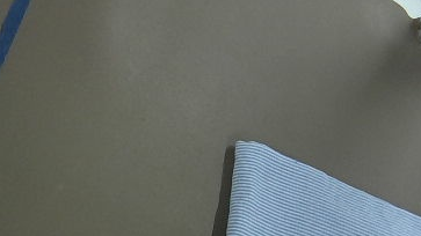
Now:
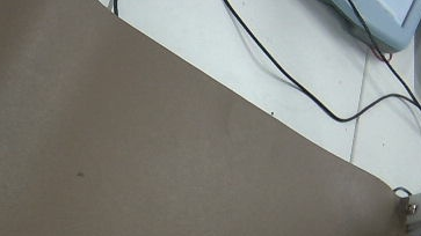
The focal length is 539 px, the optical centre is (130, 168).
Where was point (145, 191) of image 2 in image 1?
[240, 2]
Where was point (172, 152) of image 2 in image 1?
out of view
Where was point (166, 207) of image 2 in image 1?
[255, 14]
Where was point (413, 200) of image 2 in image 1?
out of view
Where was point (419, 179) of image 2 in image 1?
hidden
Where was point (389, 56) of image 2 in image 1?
out of view
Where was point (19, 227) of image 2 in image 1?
[166, 19]
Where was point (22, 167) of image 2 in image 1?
out of view
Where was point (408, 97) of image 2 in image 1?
out of view
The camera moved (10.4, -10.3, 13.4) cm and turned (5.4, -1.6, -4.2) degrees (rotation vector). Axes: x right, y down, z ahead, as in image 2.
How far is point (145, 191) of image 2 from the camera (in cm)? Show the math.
Match in image 1: (240, 2)
Lens distortion: small
With the camera's turn undone = (240, 2) rotated by (-5.4, 1.6, 4.2) degrees = (263, 64)
Disparity in y = 64 - 191 = -127 px
Pixels from centre = 64 - 168 = -104 px
Depth = (focal length * move down - pixels from centre * move ahead) / disparity = (539 * (-10.3) - (-104) * 13.4) / (-127) = (-5551.7 - (-1393.6)) / (-127) = -4158.1 / (-127) = 32.7 cm
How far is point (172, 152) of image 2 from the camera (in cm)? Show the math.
Match in image 1: out of view, so can't triangulate
Depth: about 34.3 cm
